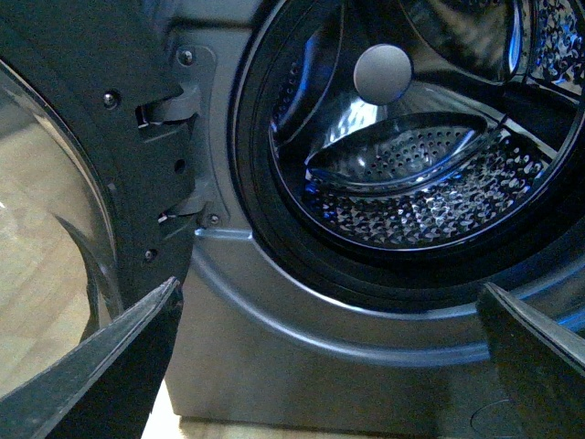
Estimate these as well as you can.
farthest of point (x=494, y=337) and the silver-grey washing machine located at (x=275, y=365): the silver-grey washing machine located at (x=275, y=365)
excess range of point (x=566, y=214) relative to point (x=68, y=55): 197 millimeters
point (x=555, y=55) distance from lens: 571 millimeters
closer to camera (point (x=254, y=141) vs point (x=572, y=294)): point (x=254, y=141)
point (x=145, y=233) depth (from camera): 266 millimeters
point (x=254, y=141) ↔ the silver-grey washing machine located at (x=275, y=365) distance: 293 millimeters
